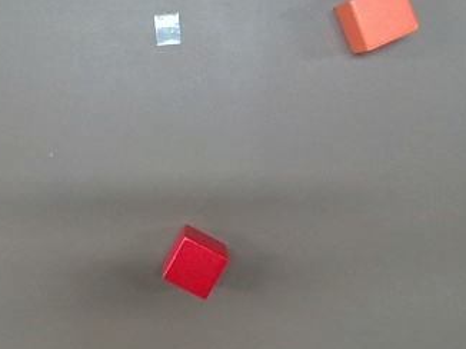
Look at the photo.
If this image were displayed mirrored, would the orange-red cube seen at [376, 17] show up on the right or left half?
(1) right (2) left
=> (2) left
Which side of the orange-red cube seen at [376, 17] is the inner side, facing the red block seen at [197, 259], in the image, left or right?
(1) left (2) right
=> (1) left
